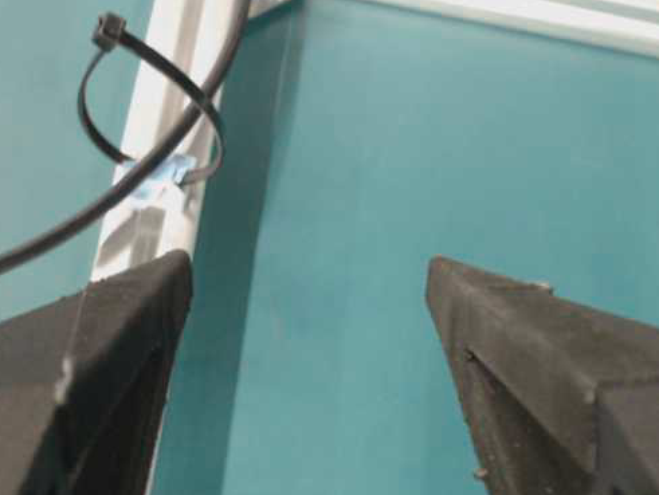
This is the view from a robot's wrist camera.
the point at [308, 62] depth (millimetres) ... 345
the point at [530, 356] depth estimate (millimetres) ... 112
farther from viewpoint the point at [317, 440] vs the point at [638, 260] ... point at [638, 260]
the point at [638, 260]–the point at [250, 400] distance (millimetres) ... 158
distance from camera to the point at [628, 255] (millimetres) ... 335
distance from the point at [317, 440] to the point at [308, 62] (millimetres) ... 150
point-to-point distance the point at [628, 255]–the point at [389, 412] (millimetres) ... 115
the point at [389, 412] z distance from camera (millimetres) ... 290
